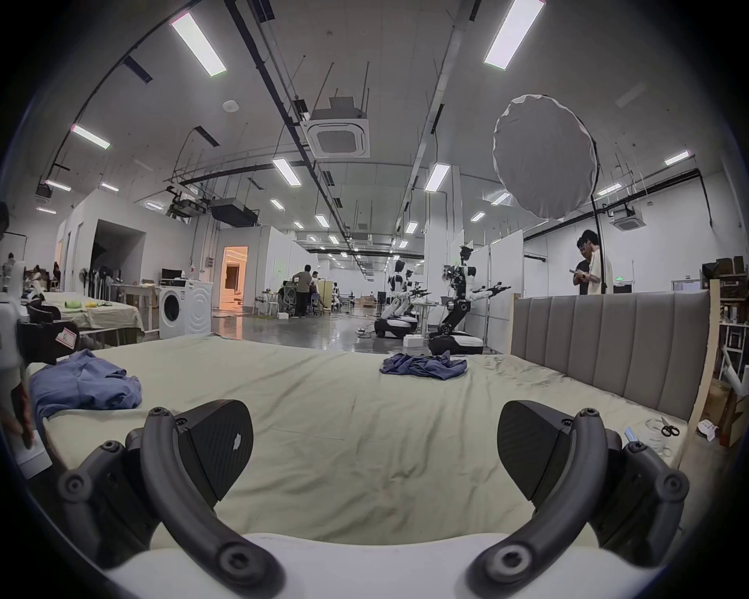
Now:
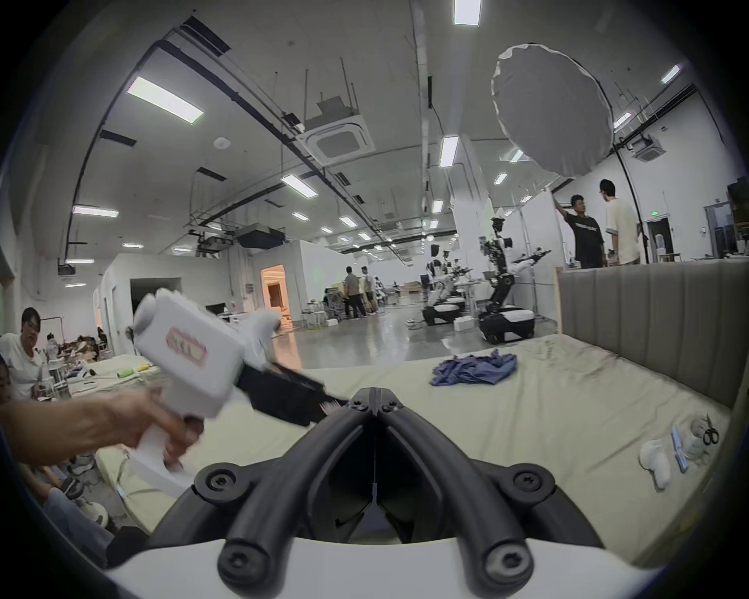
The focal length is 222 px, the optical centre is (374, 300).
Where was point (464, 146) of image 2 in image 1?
[452, 176]
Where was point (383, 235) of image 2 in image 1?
[351, 243]
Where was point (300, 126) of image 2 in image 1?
[306, 115]
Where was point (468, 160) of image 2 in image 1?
[452, 191]
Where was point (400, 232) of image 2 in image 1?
[369, 245]
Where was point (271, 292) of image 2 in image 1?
[228, 273]
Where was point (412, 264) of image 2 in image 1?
[373, 279]
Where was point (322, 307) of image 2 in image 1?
[276, 298]
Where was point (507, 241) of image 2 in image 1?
[471, 270]
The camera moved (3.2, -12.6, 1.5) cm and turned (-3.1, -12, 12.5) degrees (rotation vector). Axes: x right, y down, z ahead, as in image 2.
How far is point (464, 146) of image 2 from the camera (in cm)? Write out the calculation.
Match in image 1: (452, 176)
Lens distortion: too large to triangulate
Estimated depth ~ 543.2 cm
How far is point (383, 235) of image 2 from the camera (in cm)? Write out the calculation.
Match in image 1: (351, 243)
Lens distortion: small
With the camera's turn undone = (351, 243) rotated by (3.1, 12, -12.5) degrees = (384, 232)
Shift in y = 232 - 235 = -3 px, too small to triangulate
Estimated depth ~ 820.4 cm
